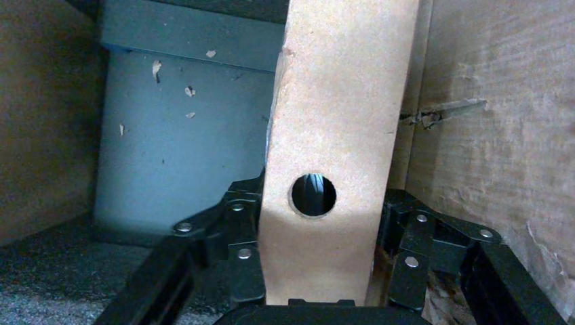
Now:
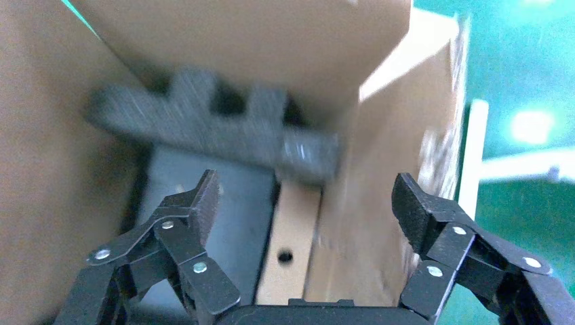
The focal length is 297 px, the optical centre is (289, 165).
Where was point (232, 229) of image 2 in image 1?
[236, 122]
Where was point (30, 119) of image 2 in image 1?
out of view
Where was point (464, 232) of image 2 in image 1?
on the gripper
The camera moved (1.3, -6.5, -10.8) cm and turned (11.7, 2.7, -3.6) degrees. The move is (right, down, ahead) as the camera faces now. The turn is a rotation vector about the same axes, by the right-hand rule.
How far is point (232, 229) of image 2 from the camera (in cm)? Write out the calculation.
In image 1: (236, 122)
Lens distortion: small
Without the rotation = (236, 122) rotated by (-11.7, -2.7, 3.6) degrees = (223, 179)
Disparity in y = 179 - 229 = -50 px
Pixels from centre = 179 - 165 = 14 px
Depth = (focal length · move down - pixels from centre · move ahead) / disparity = (297 · (-6.5) - 14 · (-10.8)) / (-50) = (-1930.5 - (-151.2)) / (-50) = -1779.3 / (-50) = 35.6 cm
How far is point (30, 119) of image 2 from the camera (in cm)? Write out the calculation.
In image 1: out of view, so can't triangulate
Estimated depth ≈ 21.7 cm
